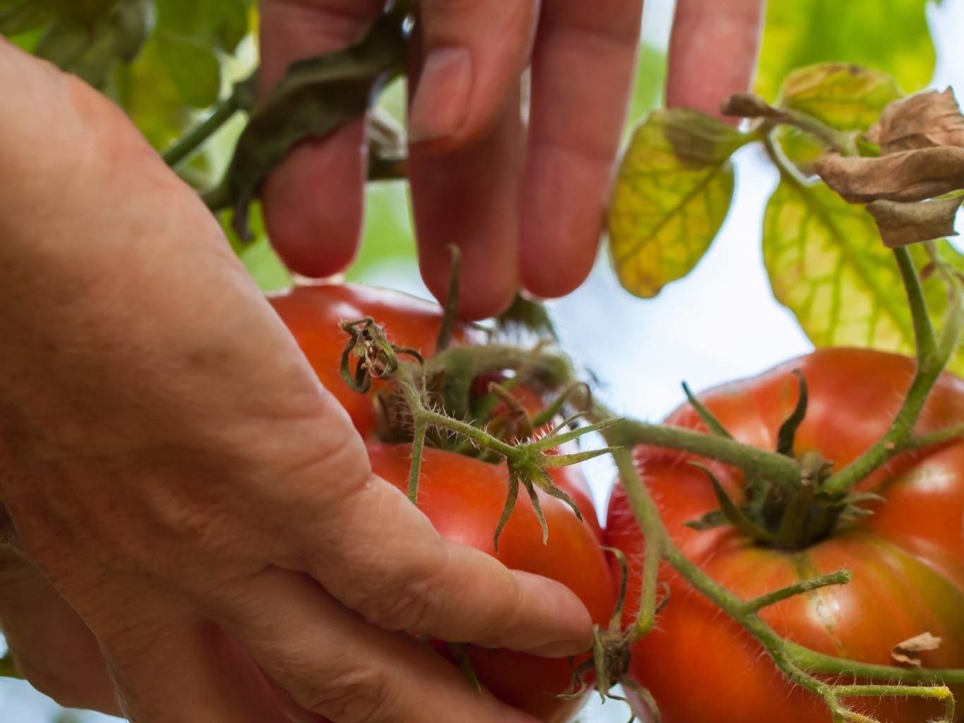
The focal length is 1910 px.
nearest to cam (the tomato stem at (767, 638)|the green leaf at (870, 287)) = The tomato stem
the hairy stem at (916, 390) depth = 0.36m
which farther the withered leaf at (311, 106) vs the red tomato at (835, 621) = The withered leaf
